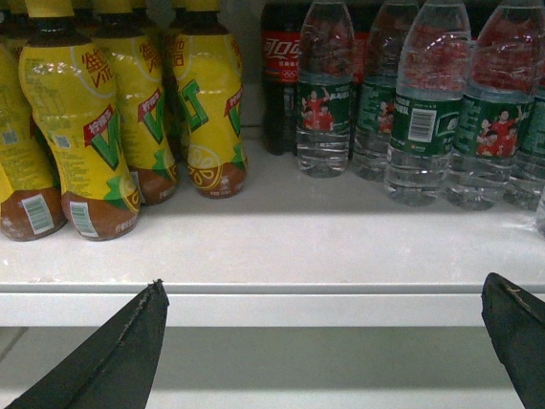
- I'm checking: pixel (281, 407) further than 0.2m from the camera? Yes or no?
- Yes.
